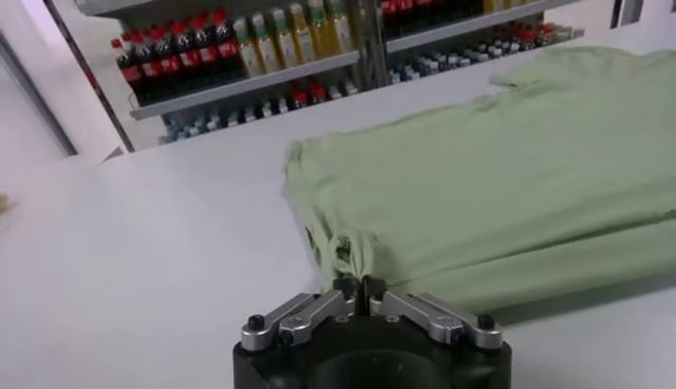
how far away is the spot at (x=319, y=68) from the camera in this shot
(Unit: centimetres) Somewhere near 132.1 centimetres.
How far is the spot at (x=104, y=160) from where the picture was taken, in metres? Looks like 0.611 metres.
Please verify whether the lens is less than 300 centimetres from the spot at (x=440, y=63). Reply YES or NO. YES
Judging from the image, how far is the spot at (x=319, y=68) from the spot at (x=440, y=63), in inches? Roughly 20.5 inches in a straight line.
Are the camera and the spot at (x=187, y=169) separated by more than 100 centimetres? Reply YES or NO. NO
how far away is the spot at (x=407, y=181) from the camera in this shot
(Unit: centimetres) Its depth is about 36.2 centimetres.
